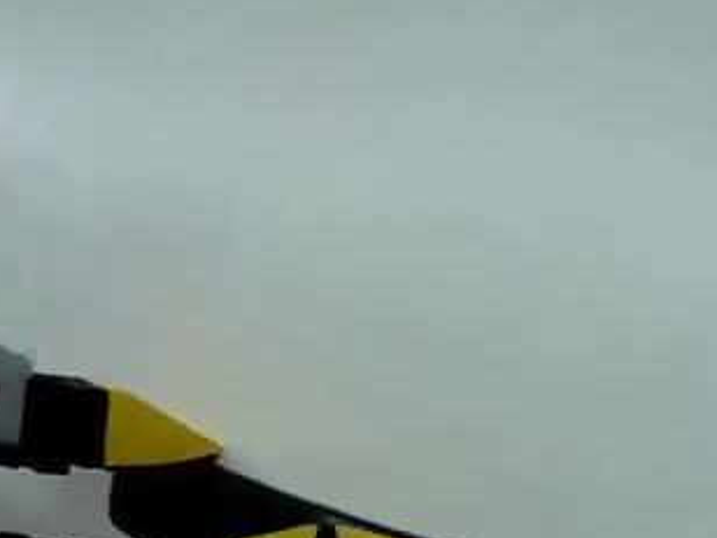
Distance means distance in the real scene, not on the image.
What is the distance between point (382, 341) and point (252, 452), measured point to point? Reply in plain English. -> The distance is about 55 mm.
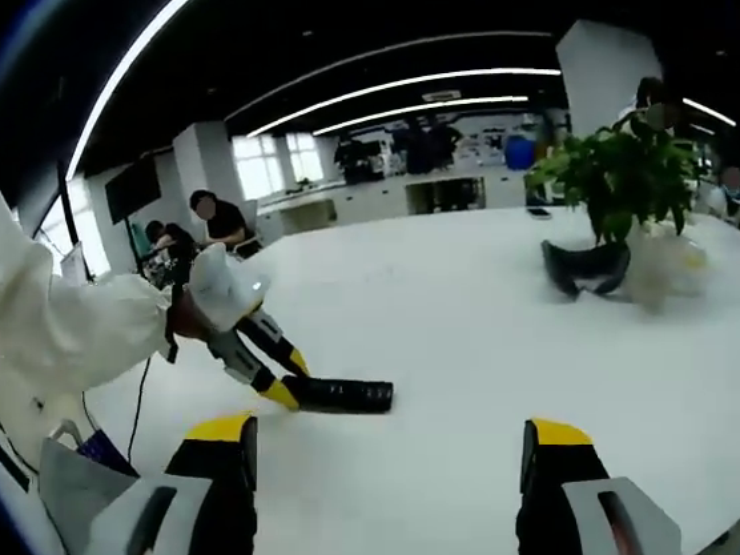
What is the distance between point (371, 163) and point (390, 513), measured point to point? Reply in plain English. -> The distance is about 3481 mm.
